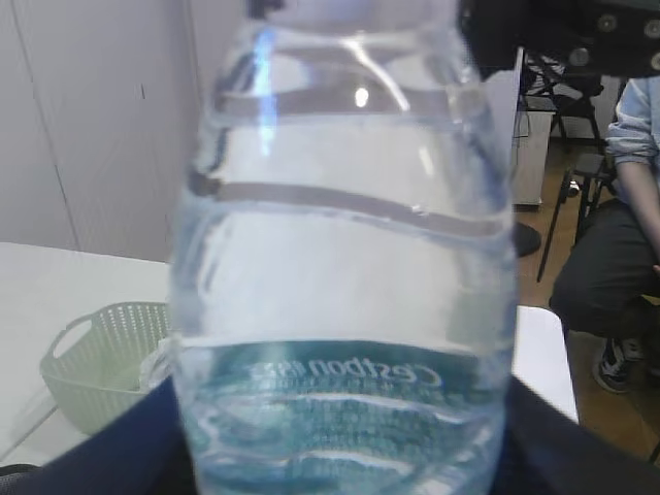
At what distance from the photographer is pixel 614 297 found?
121.7 cm

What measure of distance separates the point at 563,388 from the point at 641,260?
0.77 metres

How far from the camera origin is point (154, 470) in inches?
2.65

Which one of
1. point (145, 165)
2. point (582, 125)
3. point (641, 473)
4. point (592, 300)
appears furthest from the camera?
point (582, 125)

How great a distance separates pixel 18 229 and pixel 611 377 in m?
1.57

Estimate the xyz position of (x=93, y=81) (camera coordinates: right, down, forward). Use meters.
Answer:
(-0.609, -0.379, 1.311)

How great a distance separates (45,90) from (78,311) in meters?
0.64

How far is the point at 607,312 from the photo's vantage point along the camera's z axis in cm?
121.9

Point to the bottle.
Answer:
(341, 259)

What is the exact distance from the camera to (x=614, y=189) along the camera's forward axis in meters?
1.39

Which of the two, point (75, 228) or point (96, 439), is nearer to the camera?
point (96, 439)

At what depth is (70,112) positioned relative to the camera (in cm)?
125.8

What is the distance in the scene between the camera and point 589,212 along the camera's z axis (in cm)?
147.1

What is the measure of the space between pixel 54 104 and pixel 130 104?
10.71 inches

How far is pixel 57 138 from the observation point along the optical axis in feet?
4.05

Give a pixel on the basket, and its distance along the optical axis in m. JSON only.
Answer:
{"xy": [98, 356], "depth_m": 0.636}

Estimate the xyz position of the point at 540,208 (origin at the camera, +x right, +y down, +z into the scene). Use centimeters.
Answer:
(107.0, -10.8, 260.6)

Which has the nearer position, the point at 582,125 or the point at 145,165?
the point at 145,165

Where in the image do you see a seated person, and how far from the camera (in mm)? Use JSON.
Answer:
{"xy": [619, 237], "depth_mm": 1273}

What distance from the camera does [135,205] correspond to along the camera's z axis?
1.55 m
